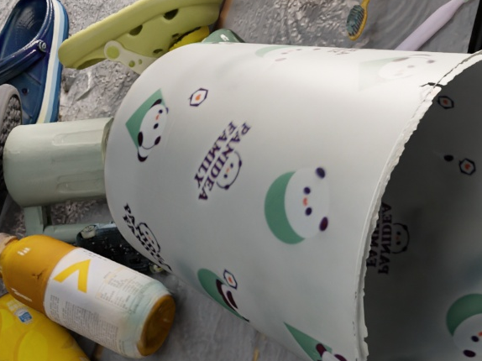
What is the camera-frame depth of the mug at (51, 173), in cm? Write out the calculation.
Opposite edges: (65, 121), (66, 242)
Actual size across the view ≈ 12.0 cm
Size in the image = √((66 − 65)² + (242 − 121)²) = 121 px
Focal length ≈ 770 px
Depth = focal length × actual size / size in the image = 770 × 12.0 / 121 = 76.4 cm
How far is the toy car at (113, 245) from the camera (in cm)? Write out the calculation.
Opposite edges: (77, 233), (163, 270)
Actual size across the view ≈ 8.7 cm
Size in the image = √((163 − 77)² + (270 − 233)²) = 94 px
Depth = focal length × actual size / size in the image = 770 × 8.7 / 94 = 71.3 cm
